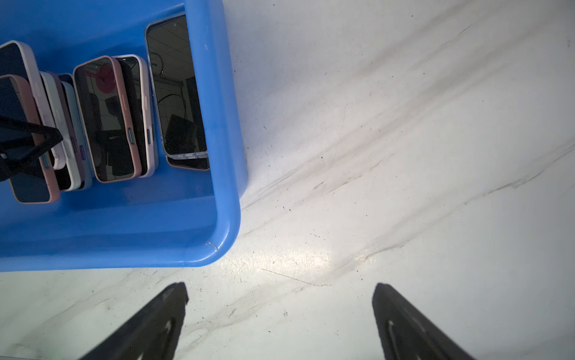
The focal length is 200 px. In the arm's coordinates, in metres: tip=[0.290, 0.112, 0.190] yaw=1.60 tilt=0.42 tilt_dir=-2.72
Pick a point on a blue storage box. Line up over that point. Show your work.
Blue storage box: pixel (166, 236)
Spot straight below the gripper: (304, 210)
Gap right in the image ≈ -0.124 m
Gap up in the image ≈ -0.007 m
Image right, in the arm's axes = (cos(yaw), sin(yaw)) = (cos(1.60), sin(1.60)) = (-0.029, 1.000)
Image up, in the arm's axes = (-sin(yaw), cos(yaw)) = (-1.000, -0.029)
Move = gap right × image right + gap up × image up = -0.124 × (-0.029, 1.000) + (-0.007) × (-1.000, -0.029) = (0.011, -0.124) m
Goal = tip + move = (0.290, 0.112) + (0.011, -0.124) = (0.301, -0.012) m
Distance to move = √(0.011² + (-0.124)²) = 0.124 m
Already lined up (within 0.02 m)? 0.124 ≥ 0.02, so no
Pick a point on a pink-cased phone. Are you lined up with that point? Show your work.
Pink-cased phone: pixel (106, 83)
Spot straight below the gripper: (304, 210)
Gap right in the image ≈ -0.255 m
Gap up in the image ≈ 0.154 m
Image right, in the arm's axes = (cos(yaw), sin(yaw)) = (cos(1.60), sin(1.60)) = (-0.029, 1.000)
Image up, in the arm's axes = (-sin(yaw), cos(yaw)) = (-1.000, -0.029)
Move = gap right × image right + gap up × image up = -0.255 × (-0.029, 1.000) + 0.154 × (-1.000, -0.029) = (-0.147, -0.259) m
Goal = tip + move = (0.290, 0.112) + (-0.147, -0.259) = (0.143, -0.147) m
Distance to move = √((-0.147)² + (-0.259)²) = 0.298 m
Lined up (within 0.02 m)? 0.298 ≥ 0.02, so no
